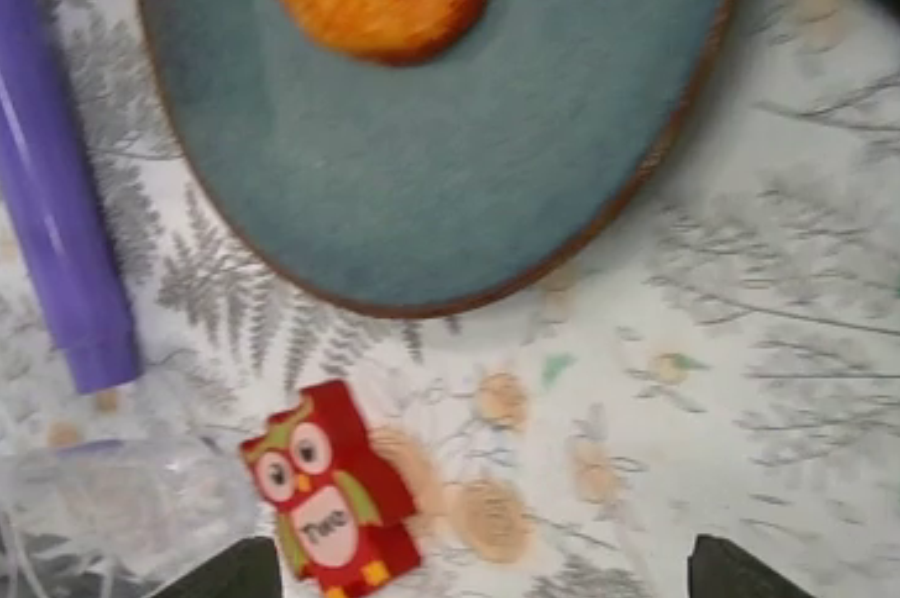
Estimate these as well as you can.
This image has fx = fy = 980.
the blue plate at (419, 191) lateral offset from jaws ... left by 2.0 centimeters
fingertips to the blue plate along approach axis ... 15.0 centimeters
